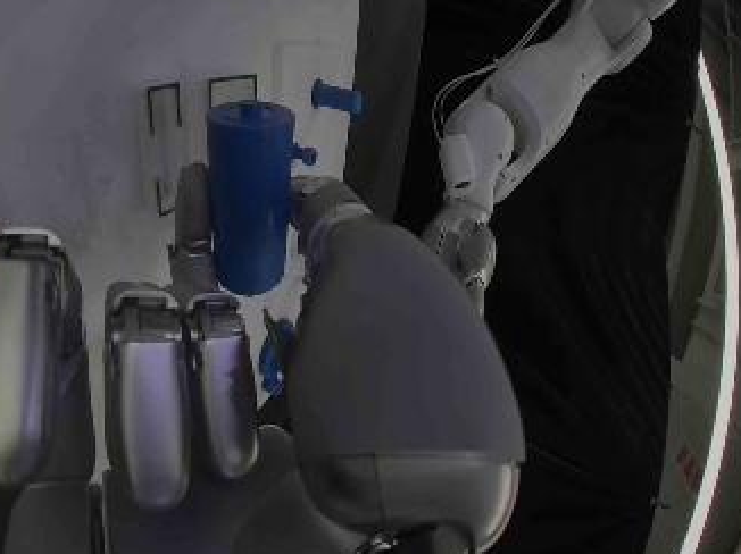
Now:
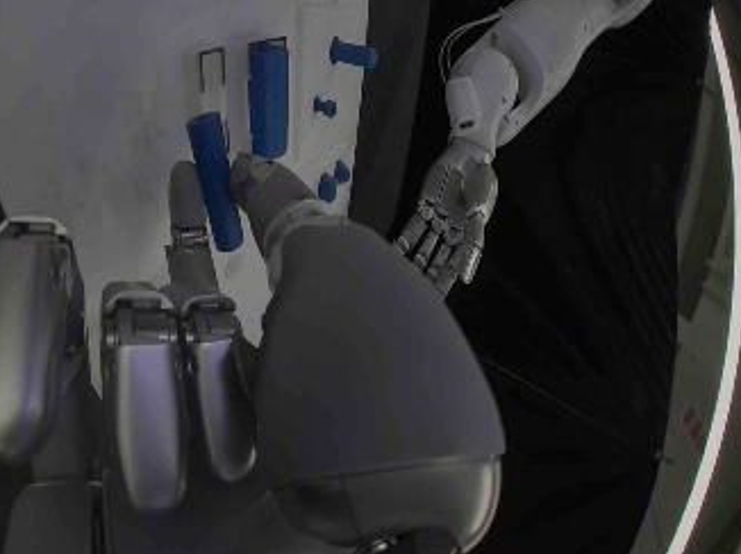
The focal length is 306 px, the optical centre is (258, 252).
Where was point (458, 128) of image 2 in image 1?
[452, 188]
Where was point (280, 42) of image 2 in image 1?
[249, 80]
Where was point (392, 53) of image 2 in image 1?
[381, 102]
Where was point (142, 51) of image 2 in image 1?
[81, 81]
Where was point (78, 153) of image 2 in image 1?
[1, 195]
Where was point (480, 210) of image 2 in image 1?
[479, 275]
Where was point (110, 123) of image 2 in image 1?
[40, 163]
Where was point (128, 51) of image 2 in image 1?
[64, 80]
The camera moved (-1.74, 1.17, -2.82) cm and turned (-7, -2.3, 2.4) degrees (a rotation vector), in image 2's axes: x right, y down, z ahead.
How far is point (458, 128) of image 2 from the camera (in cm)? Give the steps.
Match in image 1: (452, 188)
Lens distortion: too large to triangulate
Depth ≈ 32.9 cm
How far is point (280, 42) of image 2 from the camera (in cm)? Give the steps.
Match in image 1: (249, 80)
Lens distortion: too large to triangulate
Depth ≈ 18.8 cm
